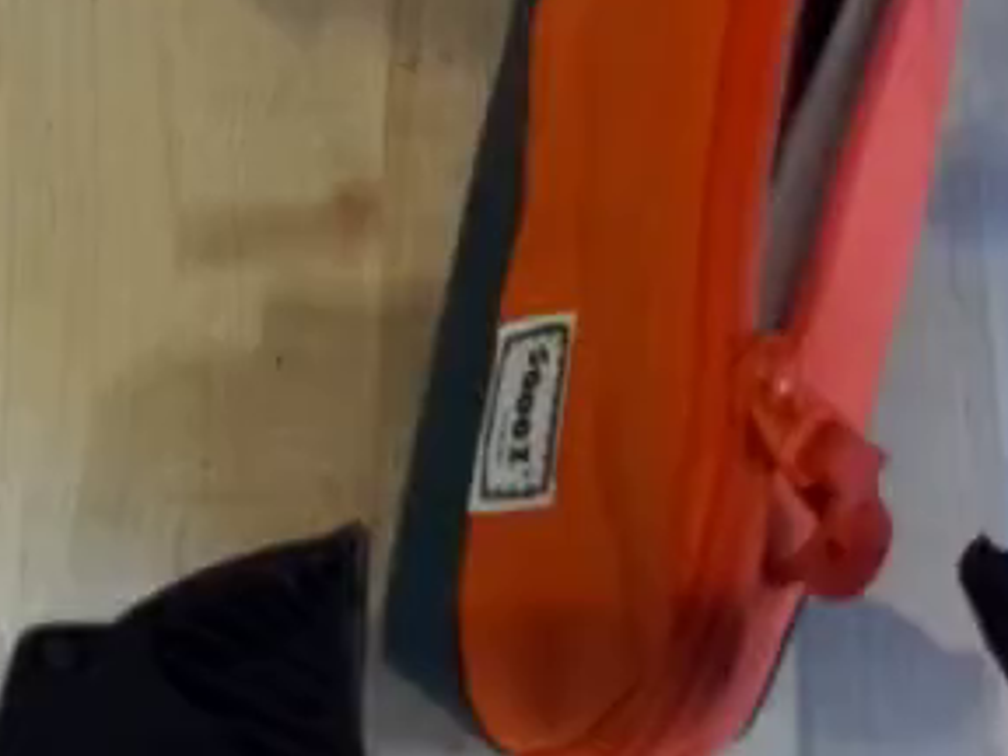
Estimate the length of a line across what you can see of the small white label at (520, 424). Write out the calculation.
Physical size ≈ 3.6 cm
Edge pixels: (511, 509), (533, 321)
Apparent size = √((533 - 511)² + (509 - 321)²) = 189 px
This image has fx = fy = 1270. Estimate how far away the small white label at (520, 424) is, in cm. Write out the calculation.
Depth = focal length · physical size / apparent size = 1270 · 3.6 / 189 = 24.2 cm
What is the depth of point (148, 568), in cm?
27.2
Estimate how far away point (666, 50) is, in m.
0.21
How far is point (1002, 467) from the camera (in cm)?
28.2
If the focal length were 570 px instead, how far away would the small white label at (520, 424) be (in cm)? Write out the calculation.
Depth = focal length · physical size / apparent size = 570 · 3.6 / 189 = 10.9 cm
